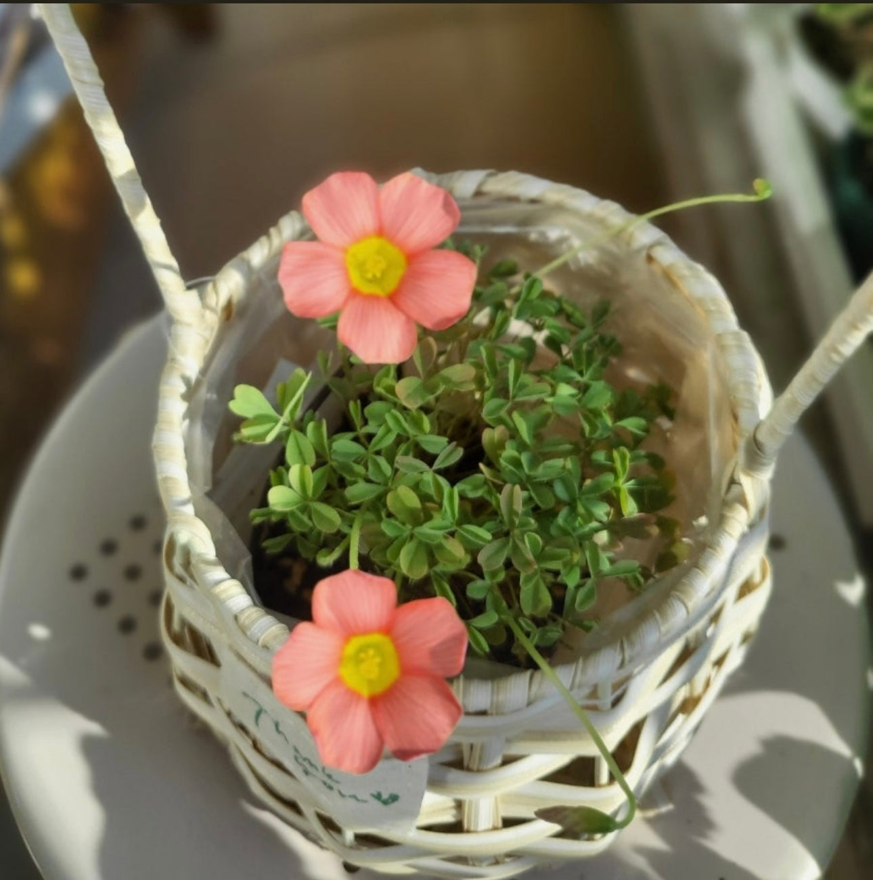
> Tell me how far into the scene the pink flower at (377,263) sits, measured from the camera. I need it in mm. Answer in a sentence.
That's 311 mm.
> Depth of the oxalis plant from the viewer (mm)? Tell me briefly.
Roughly 357 mm from the viewpoint.
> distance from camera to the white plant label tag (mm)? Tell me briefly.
317 mm or so.
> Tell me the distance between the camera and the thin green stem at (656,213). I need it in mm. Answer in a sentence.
I'd say 334 mm.
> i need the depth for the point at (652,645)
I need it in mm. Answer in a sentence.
I'd estimate 306 mm.
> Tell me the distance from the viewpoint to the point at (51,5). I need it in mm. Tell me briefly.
Around 294 mm.
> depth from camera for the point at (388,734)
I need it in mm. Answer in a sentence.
It's roughly 283 mm from the lens.
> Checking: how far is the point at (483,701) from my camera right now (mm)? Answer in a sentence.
The depth is 298 mm.
